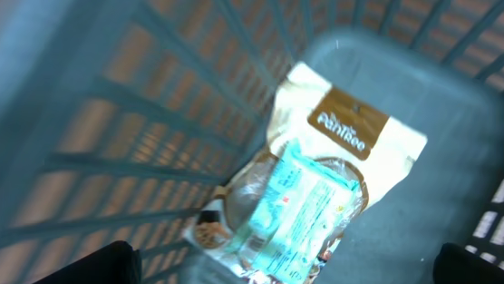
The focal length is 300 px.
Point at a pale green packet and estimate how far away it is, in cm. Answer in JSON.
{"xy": [293, 220], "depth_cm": 26.1}
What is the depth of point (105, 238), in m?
0.180
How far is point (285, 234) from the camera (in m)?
0.264
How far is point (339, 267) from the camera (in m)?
0.304
